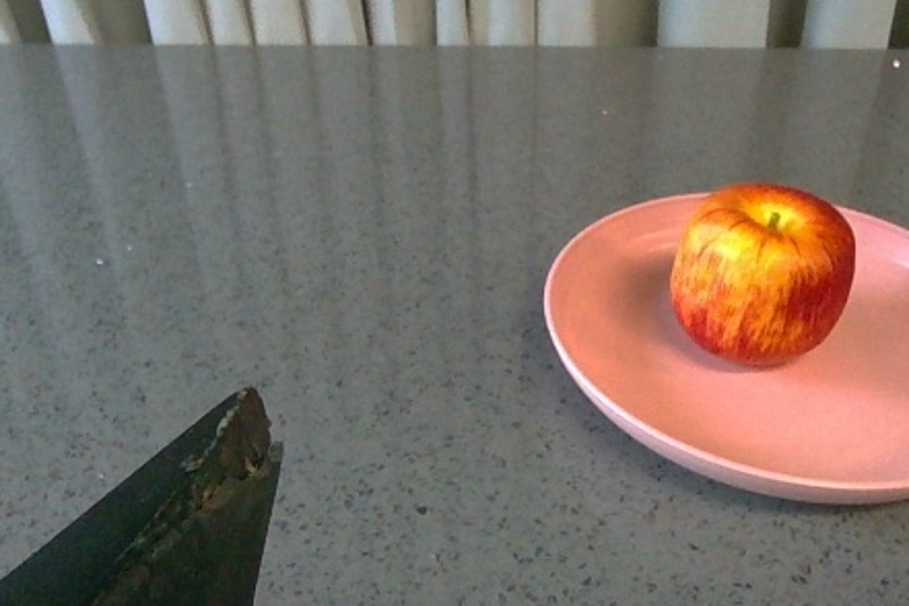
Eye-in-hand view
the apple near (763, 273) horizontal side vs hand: right
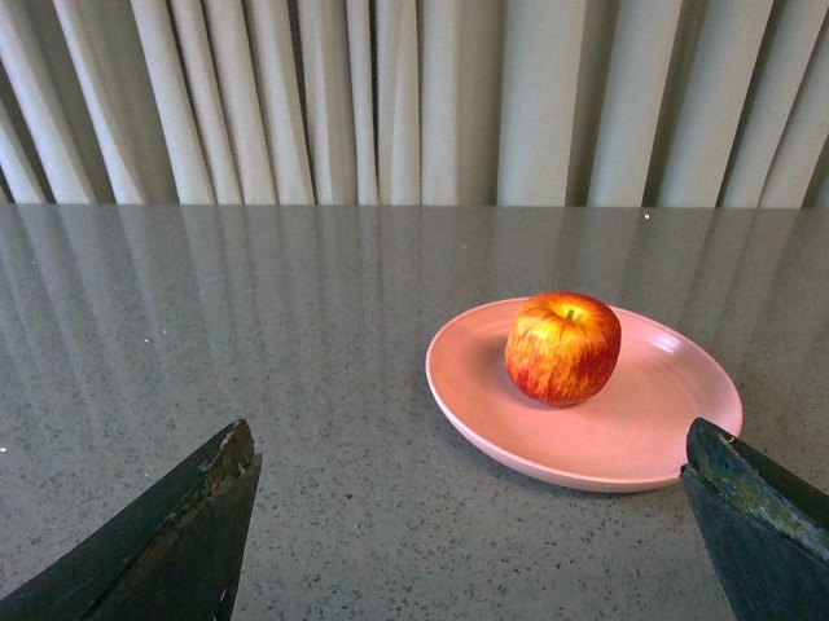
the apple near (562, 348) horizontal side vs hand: right
